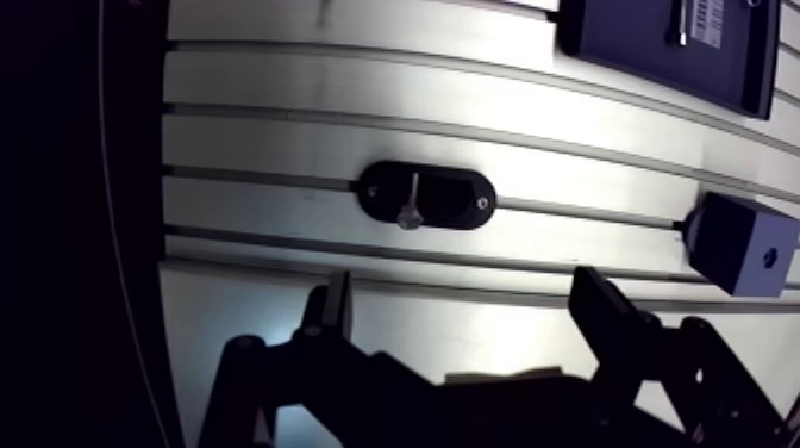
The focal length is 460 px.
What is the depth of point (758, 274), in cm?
29.1
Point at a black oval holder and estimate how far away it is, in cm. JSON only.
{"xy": [426, 194], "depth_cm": 33.2}
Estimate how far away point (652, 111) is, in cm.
32.1
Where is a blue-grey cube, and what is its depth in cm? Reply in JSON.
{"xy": [741, 244], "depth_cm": 29.1}
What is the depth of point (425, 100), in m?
0.322
